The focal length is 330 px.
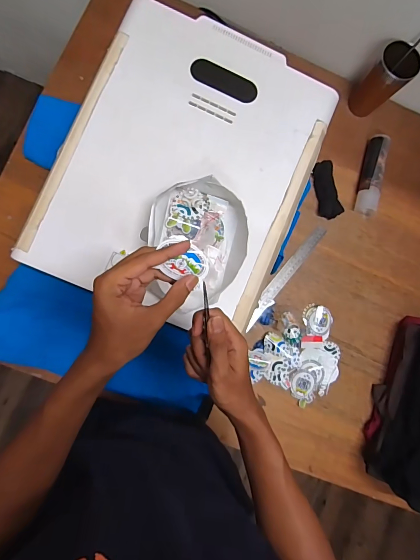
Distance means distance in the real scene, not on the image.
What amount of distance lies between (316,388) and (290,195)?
0.432m

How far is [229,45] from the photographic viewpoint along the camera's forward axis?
57.3 centimetres

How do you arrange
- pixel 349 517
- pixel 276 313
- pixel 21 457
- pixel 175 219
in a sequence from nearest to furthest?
1. pixel 21 457
2. pixel 175 219
3. pixel 276 313
4. pixel 349 517

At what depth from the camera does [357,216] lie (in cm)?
75.6

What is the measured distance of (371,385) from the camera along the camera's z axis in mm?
736

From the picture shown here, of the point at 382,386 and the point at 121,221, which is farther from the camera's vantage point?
the point at 382,386

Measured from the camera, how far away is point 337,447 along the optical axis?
0.726 meters

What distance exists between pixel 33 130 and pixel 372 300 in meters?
0.824

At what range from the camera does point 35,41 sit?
40.54 inches

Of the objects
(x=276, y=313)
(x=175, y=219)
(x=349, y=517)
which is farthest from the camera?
(x=349, y=517)

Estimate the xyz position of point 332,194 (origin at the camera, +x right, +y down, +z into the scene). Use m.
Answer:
(0.276, -0.195, 0.736)

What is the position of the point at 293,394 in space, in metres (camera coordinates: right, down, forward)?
(0.183, 0.252, 0.717)

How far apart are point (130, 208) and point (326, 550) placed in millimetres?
529

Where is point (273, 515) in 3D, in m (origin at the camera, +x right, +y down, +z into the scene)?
(0.073, 0.270, 0.373)

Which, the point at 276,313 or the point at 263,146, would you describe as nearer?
the point at 263,146

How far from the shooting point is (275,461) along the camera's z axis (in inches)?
15.09

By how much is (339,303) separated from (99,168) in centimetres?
57.1

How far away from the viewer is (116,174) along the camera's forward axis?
539mm

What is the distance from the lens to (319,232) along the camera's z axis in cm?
74.7

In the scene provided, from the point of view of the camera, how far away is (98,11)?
2.295ft

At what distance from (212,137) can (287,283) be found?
13.75 inches

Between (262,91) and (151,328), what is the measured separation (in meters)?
0.475
